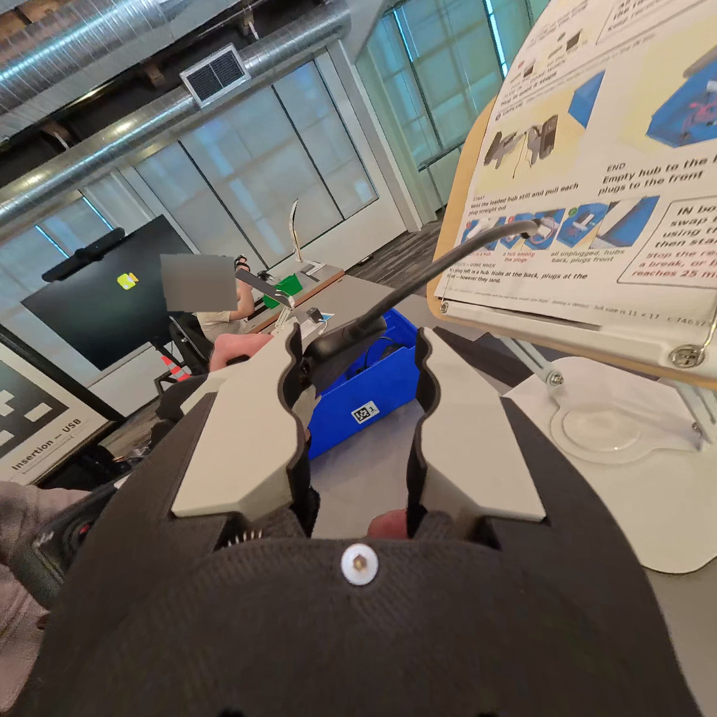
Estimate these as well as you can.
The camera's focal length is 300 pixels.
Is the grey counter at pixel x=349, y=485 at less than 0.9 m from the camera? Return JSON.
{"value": true}
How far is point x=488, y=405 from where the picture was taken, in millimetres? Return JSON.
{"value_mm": 88}
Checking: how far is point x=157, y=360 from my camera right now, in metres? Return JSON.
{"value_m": 4.396}
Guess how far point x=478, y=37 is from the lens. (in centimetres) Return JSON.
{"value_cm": 473.6}
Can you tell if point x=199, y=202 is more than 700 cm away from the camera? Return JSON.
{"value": false}
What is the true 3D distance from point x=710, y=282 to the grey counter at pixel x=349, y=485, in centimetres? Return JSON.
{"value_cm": 40.5}
